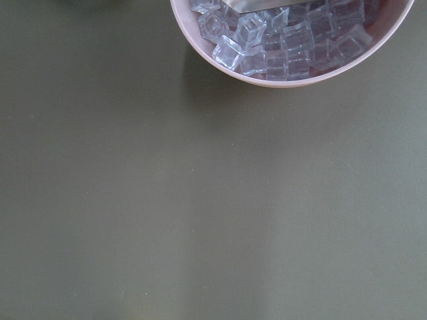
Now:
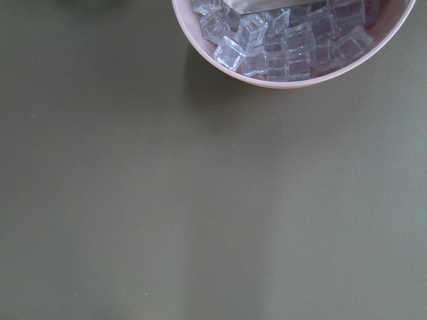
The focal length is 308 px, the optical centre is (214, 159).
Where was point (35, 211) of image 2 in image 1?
[34, 211]
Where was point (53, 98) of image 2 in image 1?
[52, 98]
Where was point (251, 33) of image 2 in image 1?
[249, 32]
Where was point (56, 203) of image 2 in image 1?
[55, 203]
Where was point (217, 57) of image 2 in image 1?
[216, 56]
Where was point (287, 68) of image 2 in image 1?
[286, 67]
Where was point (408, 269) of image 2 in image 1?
[408, 268]
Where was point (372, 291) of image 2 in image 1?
[372, 290]
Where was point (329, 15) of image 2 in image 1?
[328, 14]
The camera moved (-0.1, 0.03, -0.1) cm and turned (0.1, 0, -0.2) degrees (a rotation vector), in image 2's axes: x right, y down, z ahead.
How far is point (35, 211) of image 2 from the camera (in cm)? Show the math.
Match in image 1: (34, 211)
Lens distortion: small
Corrected for the turn = (34, 211) rotated by (-0.1, 0, 0.2) degrees = (34, 211)
Parallax in x = 34 - 35 = -1 px, too small to triangulate
Estimated depth: about 39.1 cm
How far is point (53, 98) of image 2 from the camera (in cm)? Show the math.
Match in image 1: (52, 98)
Lens distortion: small
Corrected for the turn = (52, 98) rotated by (-0.1, 0, 0.2) degrees = (52, 98)
Parallax in x = 52 - 53 = -1 px, too small to triangulate
Estimated depth: about 39.0 cm
